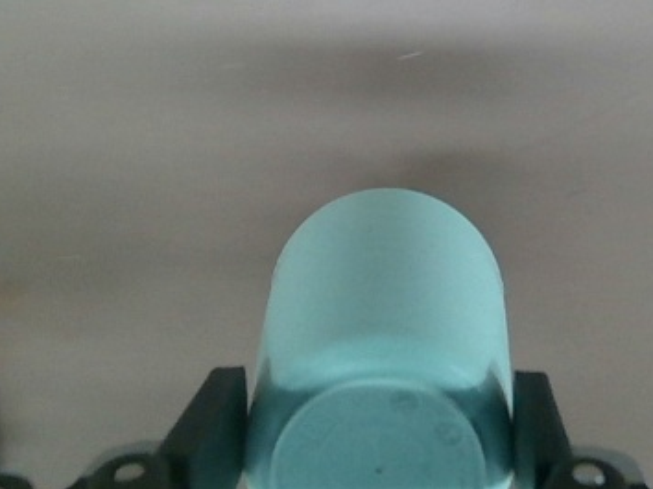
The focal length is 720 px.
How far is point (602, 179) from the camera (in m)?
0.367
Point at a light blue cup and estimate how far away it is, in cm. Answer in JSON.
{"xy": [379, 443], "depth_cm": 13.6}
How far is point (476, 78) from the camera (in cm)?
35.4
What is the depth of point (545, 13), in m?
0.348
